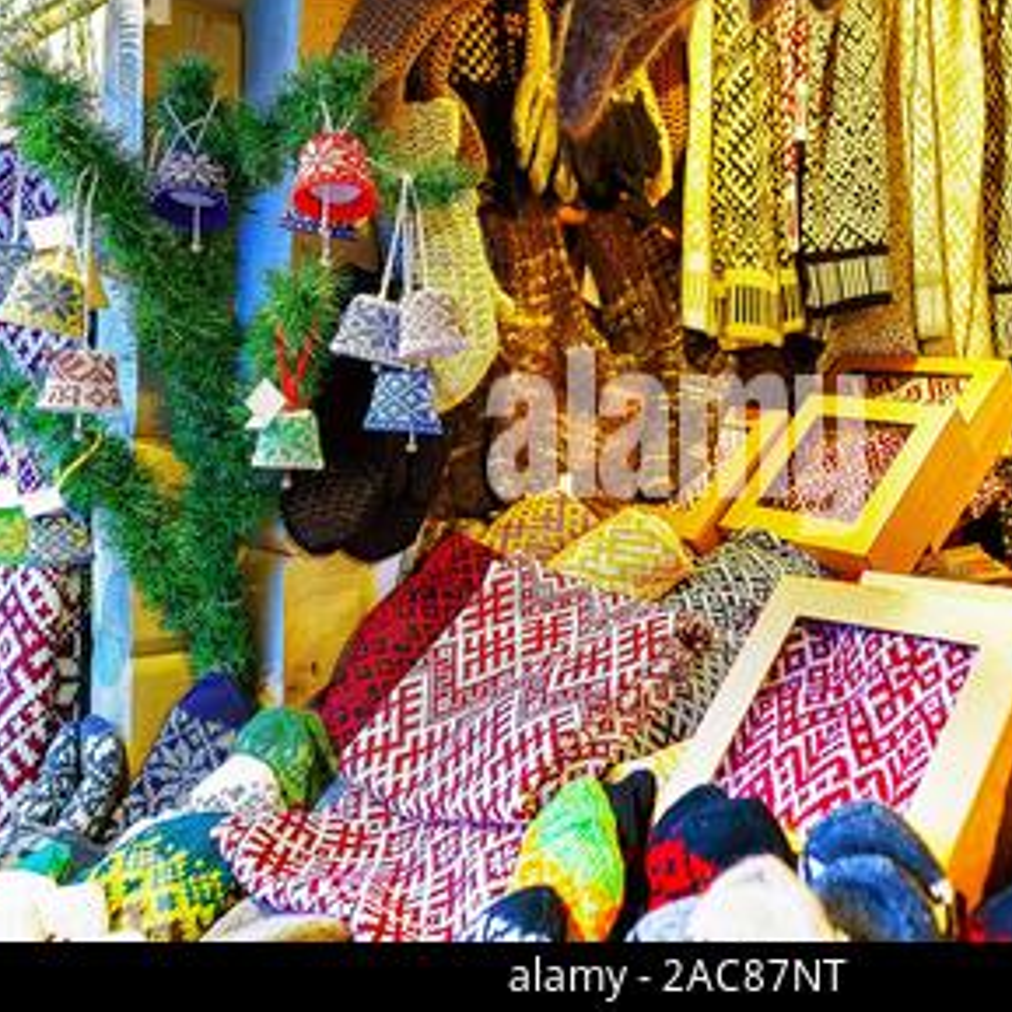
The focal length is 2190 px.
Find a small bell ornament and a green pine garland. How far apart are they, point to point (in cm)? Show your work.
Small bell ornament: pixel (334, 180), depth: about 173.0 cm
Green pine garland: pixel (180, 341), depth: about 183.3 cm
Difference in the image plane: about 18.8 cm
Depth difference = 183.3 - 173.0 = 10.3 cm
Distance = sqrt(difference in the image plane^2 + depth difference^2) = sqrt(18.8^2 + 10.3^2) = 21.4 cm
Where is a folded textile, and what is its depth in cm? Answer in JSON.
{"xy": [523, 698], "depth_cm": 166.8}
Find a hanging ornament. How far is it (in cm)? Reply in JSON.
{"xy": [376, 309], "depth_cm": 177.6}
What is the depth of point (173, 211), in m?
1.839
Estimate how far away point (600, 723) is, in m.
1.625
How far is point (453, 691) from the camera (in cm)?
171.3
